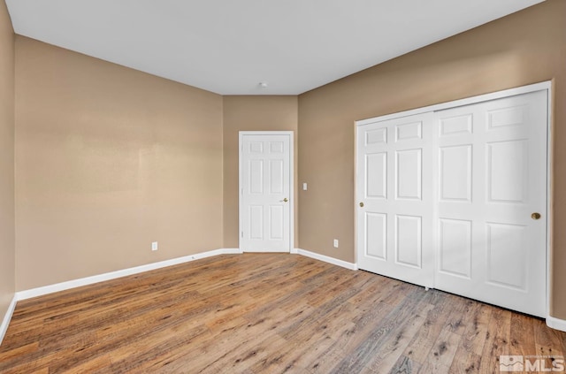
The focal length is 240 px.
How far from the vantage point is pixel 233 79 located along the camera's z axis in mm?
3533

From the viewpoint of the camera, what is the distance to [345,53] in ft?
9.36

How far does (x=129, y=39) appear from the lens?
258 centimetres

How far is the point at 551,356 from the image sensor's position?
1685mm

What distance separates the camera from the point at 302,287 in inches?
111

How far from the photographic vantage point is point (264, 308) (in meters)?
2.37

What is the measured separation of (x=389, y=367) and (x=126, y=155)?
3542 millimetres

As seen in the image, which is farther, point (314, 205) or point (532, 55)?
point (314, 205)

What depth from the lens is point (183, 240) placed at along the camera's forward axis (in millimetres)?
3729

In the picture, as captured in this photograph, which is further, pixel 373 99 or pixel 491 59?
pixel 373 99

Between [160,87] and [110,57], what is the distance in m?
0.66

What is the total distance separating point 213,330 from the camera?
6.59 feet

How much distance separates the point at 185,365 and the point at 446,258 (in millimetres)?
2658

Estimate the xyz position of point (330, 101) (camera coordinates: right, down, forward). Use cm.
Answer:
(72, -130, 369)

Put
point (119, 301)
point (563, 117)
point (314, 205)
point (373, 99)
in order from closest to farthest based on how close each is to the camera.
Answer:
point (563, 117)
point (119, 301)
point (373, 99)
point (314, 205)

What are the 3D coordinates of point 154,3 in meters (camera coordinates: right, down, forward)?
(-1.09, -1.55, 2.06)

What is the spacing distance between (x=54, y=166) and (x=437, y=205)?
424 cm

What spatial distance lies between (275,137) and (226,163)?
3.10 ft

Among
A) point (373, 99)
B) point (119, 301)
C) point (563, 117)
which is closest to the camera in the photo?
point (563, 117)

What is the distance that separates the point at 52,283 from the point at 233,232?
7.45 feet

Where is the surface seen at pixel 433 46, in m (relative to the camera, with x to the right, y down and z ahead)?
(1.64, -1.53, 2.65)

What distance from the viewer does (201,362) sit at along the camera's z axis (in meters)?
1.65

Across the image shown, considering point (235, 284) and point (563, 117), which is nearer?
point (563, 117)
